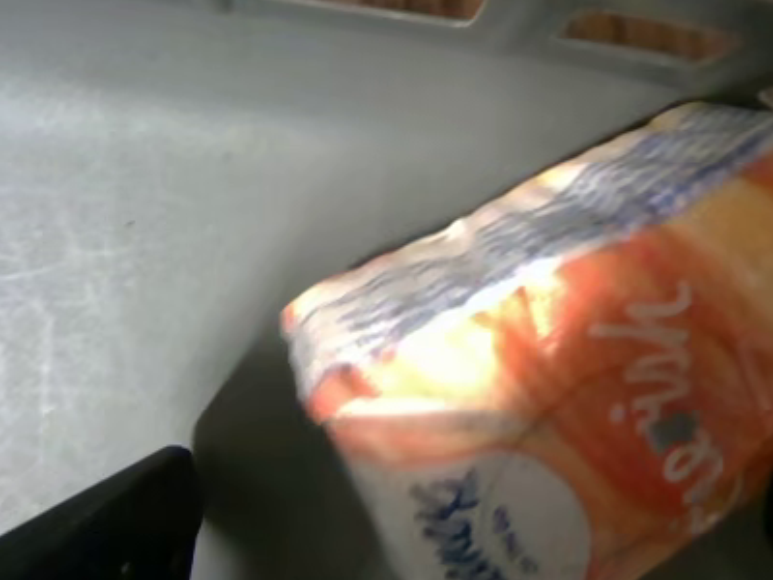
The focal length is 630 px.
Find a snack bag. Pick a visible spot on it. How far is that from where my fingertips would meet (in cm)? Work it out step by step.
Where the fingertips would meet: pixel (474, 486), depth ~ 9.5 cm
Snack bag: pixel (572, 366), depth ~ 7.8 cm
Ahead = object depth - fingertip depth = 7.8 - 9.5 = -1.7 cm
Right of the fingertips ~ 1.2 cm
Down from the fingertips ~ -2.1 cm
Total distance = sqrt(ahead**2 + right**2 + down**2) = sqrt((-1.7)**2 + 1.2**2 + (-2.1)**2) = 3.0 cm
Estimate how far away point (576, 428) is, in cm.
7.9
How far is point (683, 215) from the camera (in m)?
0.08
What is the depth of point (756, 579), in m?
0.12
